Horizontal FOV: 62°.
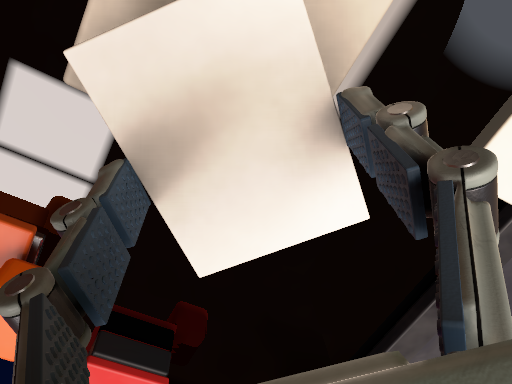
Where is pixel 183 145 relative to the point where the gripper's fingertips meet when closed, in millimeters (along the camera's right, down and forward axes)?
(-24, -10, 9)

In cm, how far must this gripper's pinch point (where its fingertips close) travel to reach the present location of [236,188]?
2.2

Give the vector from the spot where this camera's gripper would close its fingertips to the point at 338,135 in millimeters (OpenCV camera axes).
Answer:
(42, -14, 11)

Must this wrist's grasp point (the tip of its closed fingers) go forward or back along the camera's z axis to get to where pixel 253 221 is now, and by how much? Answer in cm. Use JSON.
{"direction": "forward", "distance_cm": 2.9}

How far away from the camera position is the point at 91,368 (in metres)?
0.406

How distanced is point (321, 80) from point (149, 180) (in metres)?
0.085

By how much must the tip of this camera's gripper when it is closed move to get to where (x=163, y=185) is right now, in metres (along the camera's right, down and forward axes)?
(-0.034, 0.007, 0.017)

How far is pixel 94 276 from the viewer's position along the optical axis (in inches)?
5.10

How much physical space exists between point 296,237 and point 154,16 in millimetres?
115

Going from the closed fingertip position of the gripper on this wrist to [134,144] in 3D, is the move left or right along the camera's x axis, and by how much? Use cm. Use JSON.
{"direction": "left", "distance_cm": 4.4}

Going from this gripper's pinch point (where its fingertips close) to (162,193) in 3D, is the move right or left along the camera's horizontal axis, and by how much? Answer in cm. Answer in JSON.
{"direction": "left", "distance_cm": 3.5}

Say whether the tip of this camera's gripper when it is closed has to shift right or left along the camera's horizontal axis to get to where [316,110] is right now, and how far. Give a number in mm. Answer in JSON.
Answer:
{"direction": "right", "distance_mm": 32}

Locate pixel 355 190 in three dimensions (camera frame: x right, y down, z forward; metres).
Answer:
(0.046, -0.001, 0.194)

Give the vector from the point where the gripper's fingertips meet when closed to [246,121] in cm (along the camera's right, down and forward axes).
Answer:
(0.3, -1.9, 0.5)

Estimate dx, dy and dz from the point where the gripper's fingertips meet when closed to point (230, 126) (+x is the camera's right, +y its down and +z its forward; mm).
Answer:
(-4, -17, 6)

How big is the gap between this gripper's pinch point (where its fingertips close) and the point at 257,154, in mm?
16

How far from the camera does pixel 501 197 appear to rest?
37.5 centimetres

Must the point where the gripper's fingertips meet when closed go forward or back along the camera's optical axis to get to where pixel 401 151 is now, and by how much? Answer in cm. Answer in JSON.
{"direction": "back", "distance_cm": 5.1}

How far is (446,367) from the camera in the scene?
43 millimetres

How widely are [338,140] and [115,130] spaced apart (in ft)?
0.307
